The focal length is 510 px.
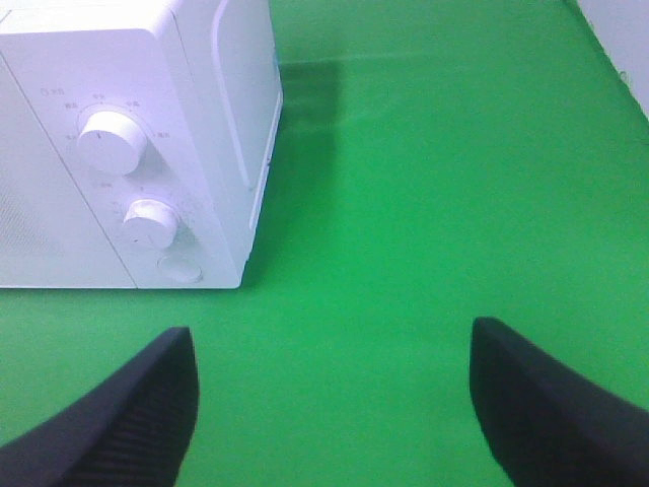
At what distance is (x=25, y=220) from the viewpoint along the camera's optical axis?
0.39 m

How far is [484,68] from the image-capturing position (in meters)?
0.68

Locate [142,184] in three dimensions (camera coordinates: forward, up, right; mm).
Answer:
(350, 28, -125)

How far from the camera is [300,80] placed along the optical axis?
668mm

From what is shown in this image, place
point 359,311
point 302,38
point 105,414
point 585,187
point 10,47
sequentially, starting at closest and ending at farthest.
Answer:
1. point 105,414
2. point 10,47
3. point 359,311
4. point 585,187
5. point 302,38

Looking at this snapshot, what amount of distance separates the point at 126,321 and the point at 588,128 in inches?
20.88

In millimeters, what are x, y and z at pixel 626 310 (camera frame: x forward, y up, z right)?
(422, -71, 249)

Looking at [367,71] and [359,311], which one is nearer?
[359,311]

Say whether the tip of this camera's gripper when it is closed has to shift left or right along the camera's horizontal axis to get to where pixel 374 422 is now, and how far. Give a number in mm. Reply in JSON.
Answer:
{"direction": "right", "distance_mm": 36}

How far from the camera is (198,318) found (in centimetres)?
42.7

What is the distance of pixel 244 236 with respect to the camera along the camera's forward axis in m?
0.45

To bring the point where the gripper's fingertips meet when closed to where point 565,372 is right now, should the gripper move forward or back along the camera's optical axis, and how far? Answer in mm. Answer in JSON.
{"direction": "back", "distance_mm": 27}

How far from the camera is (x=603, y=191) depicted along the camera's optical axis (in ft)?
1.70

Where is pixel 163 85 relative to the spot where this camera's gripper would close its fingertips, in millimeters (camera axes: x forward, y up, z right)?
(172, 111, -92)

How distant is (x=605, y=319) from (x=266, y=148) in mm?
355

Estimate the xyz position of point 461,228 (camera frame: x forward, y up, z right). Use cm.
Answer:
(48.8, -0.4, 13.2)

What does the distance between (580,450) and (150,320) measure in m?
0.40

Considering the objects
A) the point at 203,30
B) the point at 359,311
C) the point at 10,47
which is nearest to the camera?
the point at 10,47

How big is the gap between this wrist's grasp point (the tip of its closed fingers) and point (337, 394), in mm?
276

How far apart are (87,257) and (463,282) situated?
31.8 cm

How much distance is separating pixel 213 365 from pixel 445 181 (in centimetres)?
29.8

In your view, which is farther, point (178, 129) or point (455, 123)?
point (455, 123)

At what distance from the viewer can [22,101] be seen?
30.9 cm

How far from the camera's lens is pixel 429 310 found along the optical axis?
1.398ft

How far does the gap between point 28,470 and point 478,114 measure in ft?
2.00

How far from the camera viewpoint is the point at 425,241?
18.80 inches

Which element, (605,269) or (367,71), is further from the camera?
(367,71)
